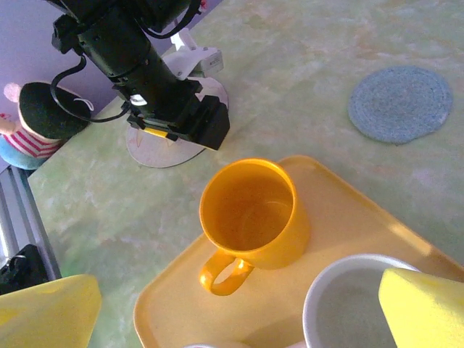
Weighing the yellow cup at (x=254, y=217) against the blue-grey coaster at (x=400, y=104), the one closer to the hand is the yellow cup.
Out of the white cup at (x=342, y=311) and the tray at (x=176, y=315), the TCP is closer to the white cup.
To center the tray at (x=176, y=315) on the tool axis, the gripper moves 64 mm left and 192 mm down.
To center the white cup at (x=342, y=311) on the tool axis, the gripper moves 94 mm right and 141 mm down.
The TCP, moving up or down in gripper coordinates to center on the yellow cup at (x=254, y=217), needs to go 103 mm down.
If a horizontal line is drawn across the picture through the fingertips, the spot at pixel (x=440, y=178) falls above it.
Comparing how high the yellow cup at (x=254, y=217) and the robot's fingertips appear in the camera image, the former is higher.
